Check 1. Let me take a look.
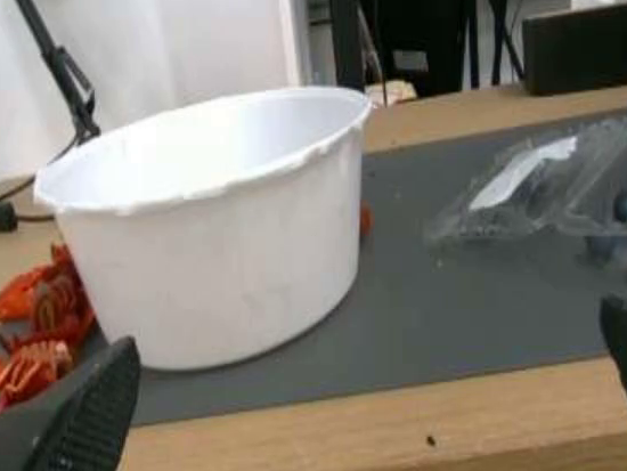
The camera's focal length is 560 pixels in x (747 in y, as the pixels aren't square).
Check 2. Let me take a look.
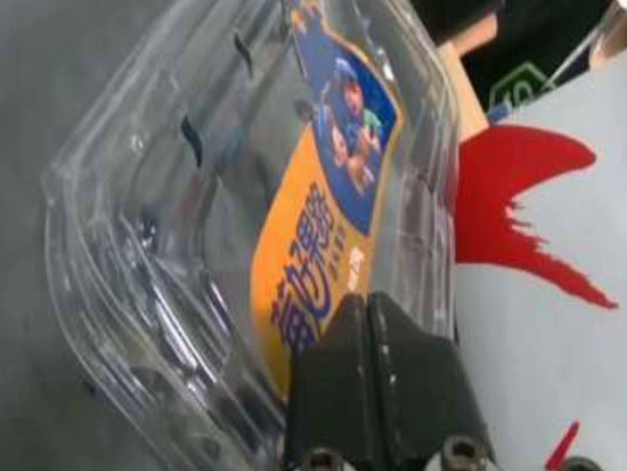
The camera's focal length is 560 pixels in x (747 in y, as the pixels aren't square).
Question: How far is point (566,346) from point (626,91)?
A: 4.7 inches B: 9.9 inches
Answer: A

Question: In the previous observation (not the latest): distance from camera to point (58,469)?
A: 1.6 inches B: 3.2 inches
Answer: B

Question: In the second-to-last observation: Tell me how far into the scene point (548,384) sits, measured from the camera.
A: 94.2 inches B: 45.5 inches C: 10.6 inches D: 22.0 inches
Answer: C

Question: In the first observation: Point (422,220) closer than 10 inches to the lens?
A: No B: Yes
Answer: A

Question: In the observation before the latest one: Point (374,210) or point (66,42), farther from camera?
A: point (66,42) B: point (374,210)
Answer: A

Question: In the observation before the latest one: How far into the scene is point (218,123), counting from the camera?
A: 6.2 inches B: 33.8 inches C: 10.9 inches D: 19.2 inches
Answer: D

